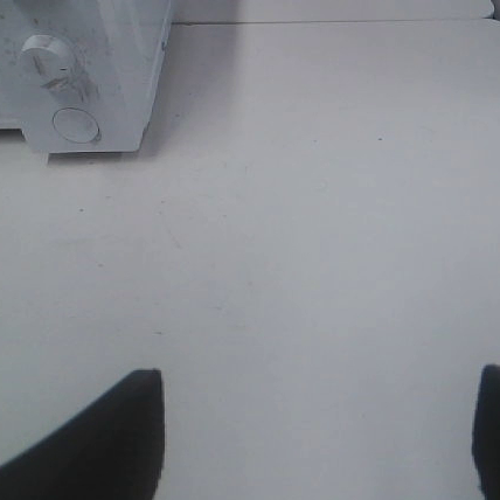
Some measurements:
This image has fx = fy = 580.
Input: Find how much the round button at (75, 125) is above or below the end effector axis, per the wrist camera. [mm]
Output: 1 up
Input: Determine if the end effector, advanced 500 mm along its pointing direction, would still be short of the round button at (75, 125). (yes/no)
Output: no
Input: Is the round button at (75, 125) on the gripper's right or left side?
Output: left
